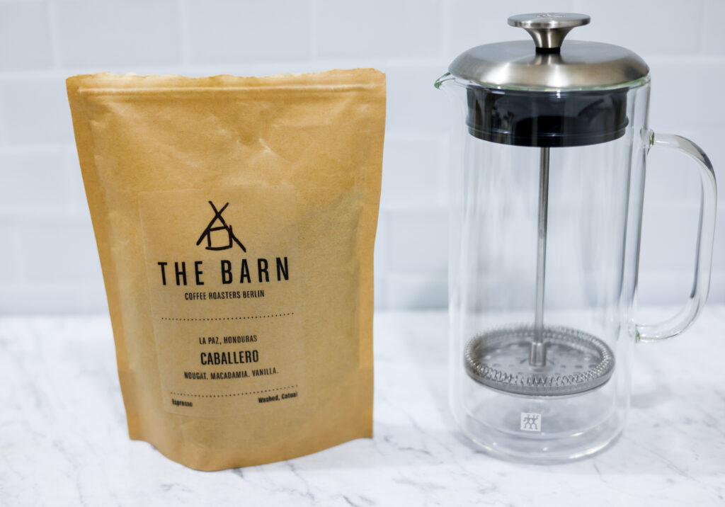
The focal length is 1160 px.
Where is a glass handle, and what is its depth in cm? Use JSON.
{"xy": [700, 246], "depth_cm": 59.0}
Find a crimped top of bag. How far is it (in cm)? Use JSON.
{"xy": [227, 81], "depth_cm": 54.1}
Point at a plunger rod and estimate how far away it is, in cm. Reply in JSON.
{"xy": [541, 259], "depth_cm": 59.9}
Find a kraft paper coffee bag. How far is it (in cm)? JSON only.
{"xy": [238, 255], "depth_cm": 55.3}
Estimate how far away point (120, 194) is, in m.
0.56
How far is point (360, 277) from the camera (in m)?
0.58
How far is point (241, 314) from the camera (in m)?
0.56
